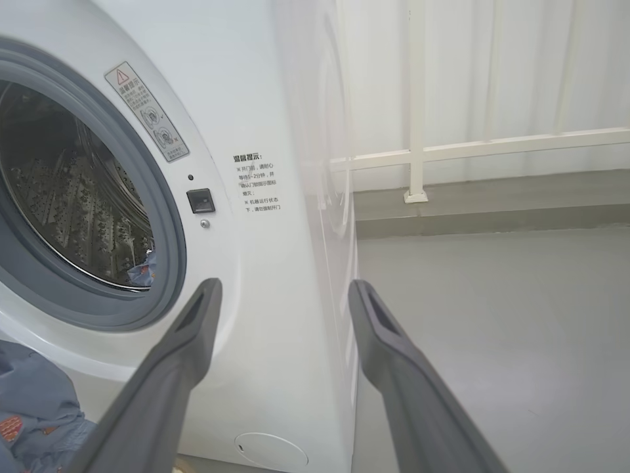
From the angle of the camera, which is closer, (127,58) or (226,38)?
(226,38)

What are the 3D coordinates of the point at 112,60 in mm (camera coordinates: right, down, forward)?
(-157, -138, 239)

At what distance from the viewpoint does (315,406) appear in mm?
368

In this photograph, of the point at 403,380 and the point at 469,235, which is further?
the point at 469,235

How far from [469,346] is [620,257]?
0.518m

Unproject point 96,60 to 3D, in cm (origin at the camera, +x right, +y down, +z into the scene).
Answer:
(-17.2, -14.0, 24.1)

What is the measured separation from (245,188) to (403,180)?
107.9cm

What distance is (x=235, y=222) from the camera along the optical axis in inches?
10.53

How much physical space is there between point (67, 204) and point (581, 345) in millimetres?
969

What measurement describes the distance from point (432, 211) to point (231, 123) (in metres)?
0.980

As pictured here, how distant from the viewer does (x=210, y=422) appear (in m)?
0.426

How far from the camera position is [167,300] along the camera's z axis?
1.154 ft

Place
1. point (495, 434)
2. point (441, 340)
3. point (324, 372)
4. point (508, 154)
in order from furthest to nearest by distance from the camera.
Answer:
point (508, 154) → point (441, 340) → point (495, 434) → point (324, 372)

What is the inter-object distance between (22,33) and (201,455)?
59.2 cm

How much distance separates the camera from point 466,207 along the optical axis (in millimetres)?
1093

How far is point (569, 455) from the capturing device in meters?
0.472

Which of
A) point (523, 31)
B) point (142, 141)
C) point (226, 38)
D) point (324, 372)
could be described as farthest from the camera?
point (523, 31)

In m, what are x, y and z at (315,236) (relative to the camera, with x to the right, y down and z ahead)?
(0.000, 0.000, 0.285)

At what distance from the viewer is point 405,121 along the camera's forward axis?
1119 millimetres

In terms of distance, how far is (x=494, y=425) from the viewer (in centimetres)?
52.7

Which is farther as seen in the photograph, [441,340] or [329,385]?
[441,340]

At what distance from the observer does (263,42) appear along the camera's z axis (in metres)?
0.206

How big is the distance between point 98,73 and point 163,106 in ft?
0.198
